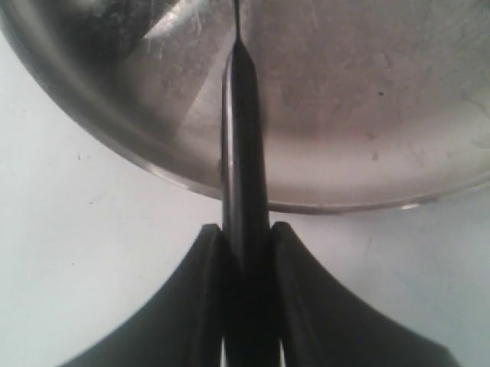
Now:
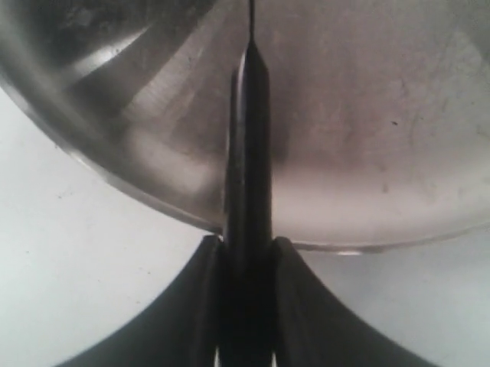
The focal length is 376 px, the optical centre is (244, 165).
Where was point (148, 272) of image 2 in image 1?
hidden
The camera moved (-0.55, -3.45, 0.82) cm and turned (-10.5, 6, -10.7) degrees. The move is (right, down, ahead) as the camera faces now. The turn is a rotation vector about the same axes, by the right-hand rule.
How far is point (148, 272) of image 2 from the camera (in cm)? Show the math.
Same point in image 1: hidden, so can't triangulate
Depth by eye ≈ 15.1 cm
